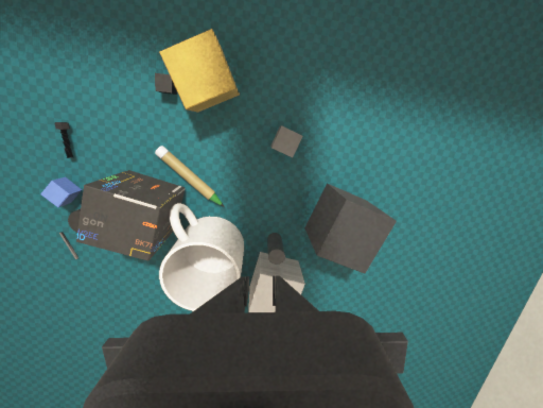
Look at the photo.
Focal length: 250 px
Work out which of the mug at (199, 262) and the cylinder at (276, 249) is closer to the camera.
the cylinder
Give me the depth of the box at (347, 228).
27.0 centimeters
quick check: the cube at (286, 141) or pixel (388, 205) closer to cam?
the cube at (286, 141)
From where this photo was taken, how far away is the marker at (187, 174)?
31.3 centimeters
I want to know how far the block at (265, 282) is from the camera.
31.1 centimeters
Tell me the distance from the viewpoint to pixel (473, 214).
36.0 centimeters
